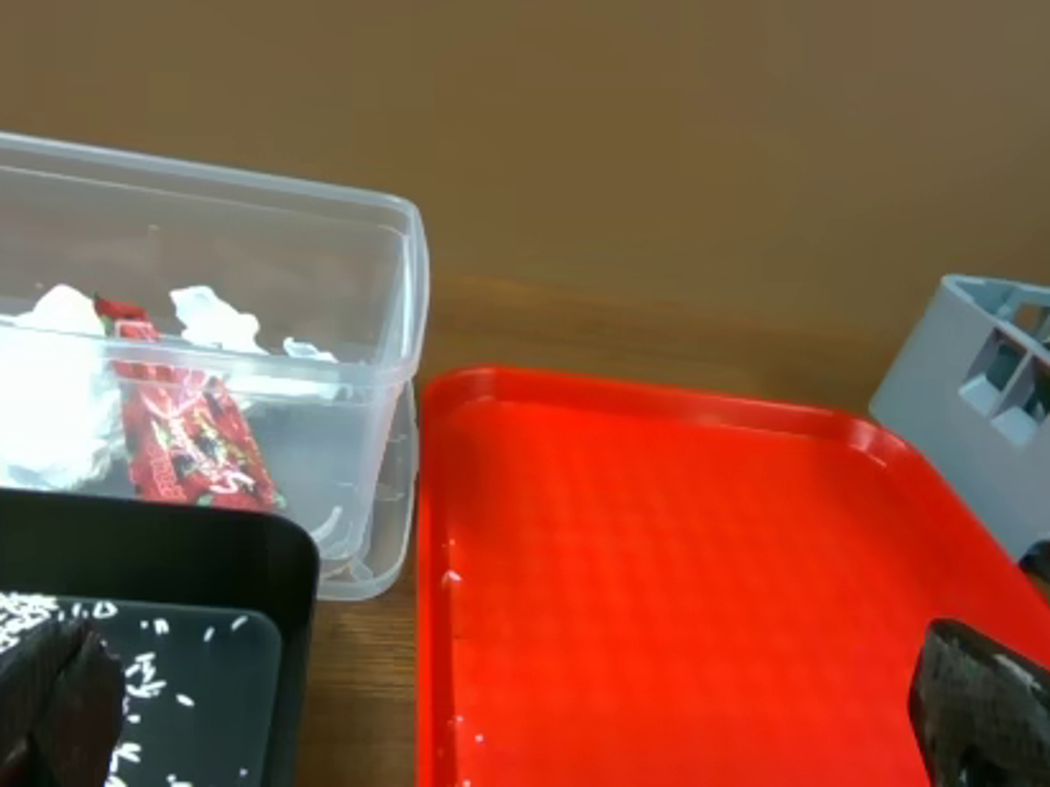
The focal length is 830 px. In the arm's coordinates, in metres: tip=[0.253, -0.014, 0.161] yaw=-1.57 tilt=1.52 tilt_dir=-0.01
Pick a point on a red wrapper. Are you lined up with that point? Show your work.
Red wrapper: pixel (195, 453)
Spot straight below the gripper: below the picture
Offset right in the picture: about -0.091 m
Offset up in the picture: about 0.168 m
Picture right, in the arm's axes = (cos(yaw), sin(yaw)) = (cos(-1.57), sin(-1.57)) = (0.001, -1.000)
Picture up, in the arm's axes = (-sin(yaw), cos(yaw)) = (1.000, 0.001)
Move = offset right * picture right + offset up * picture up = -0.091 * (0.001, -1.000) + 0.168 * (1.000, 0.001) = (0.168, 0.091) m
Goal = tip + move = (0.253, -0.014) + (0.168, 0.091) = (0.421, 0.077) m
Length of the move = sqrt(0.168^2 + 0.091^2) = 0.191 m
Lined up (within 0.02 m)? 0.191 >= 0.02, so no
